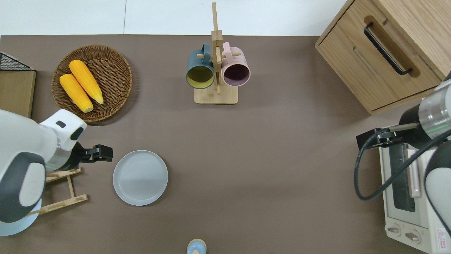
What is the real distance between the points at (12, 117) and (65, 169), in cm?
19.2
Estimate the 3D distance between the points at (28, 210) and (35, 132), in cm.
12.7
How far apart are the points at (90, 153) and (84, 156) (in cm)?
1.4
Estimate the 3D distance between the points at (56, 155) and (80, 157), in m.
0.084
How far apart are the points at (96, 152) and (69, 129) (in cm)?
10.2
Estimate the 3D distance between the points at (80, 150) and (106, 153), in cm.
6.1
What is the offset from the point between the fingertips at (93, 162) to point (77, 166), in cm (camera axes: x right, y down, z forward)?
-4.2, 1.2, -0.6
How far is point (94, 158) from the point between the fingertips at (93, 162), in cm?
7.8
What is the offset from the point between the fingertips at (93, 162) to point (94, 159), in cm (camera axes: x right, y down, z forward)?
3.7, -1.7, -6.7
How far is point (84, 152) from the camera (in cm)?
57.1
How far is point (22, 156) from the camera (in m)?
0.384
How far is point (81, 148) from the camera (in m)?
0.563
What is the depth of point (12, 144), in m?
0.376
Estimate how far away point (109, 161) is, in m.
0.663
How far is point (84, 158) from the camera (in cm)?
58.5
